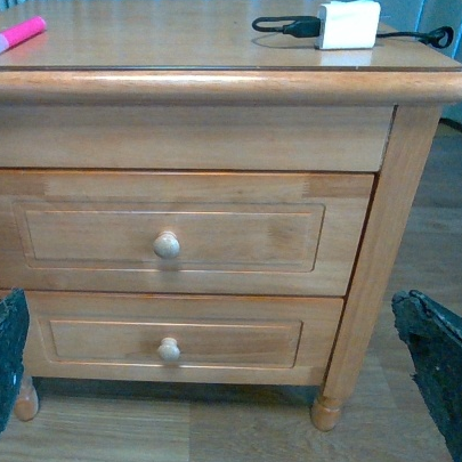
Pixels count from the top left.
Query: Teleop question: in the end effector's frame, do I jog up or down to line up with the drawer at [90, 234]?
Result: Go down.
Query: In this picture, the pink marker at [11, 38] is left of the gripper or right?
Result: My answer: left.
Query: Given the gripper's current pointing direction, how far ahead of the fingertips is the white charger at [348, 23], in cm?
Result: Estimated 33.5cm.
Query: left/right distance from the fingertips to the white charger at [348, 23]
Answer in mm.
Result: Around 144mm right.
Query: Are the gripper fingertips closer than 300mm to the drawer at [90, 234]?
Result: No.
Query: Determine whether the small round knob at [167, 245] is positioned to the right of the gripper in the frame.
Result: No.
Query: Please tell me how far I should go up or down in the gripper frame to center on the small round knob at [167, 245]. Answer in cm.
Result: Shift 18.2cm down.
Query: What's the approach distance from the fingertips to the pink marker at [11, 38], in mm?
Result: The pink marker at [11, 38] is 359mm ahead.
